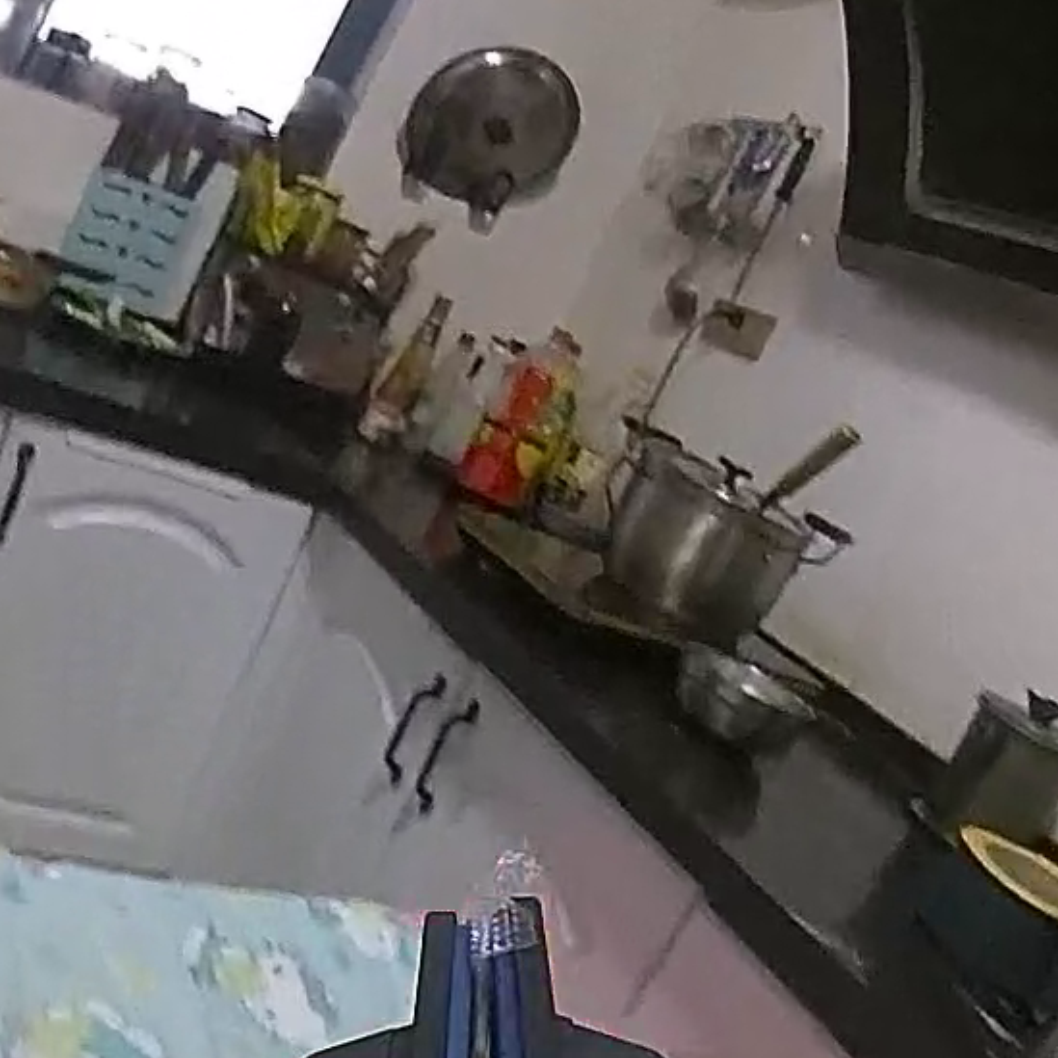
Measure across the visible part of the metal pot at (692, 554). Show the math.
Real span: about 20.9 cm
Opposite edges: (615, 503), (781, 589)
Span in the image = sqrt((781 - 615)^2 + (589 - 503)^2) = 187 px
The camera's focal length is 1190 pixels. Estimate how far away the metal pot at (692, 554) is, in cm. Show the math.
Distance = focal length * real span / span in the image = 1190 * 20.9 / 187 = 133.0 cm
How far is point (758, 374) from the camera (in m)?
1.696
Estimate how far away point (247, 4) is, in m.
1.731
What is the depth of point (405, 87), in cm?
180.9
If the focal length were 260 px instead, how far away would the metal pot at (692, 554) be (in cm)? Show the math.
Distance = focal length * real span / span in the image = 260 * 20.9 / 187 = 29.1 cm
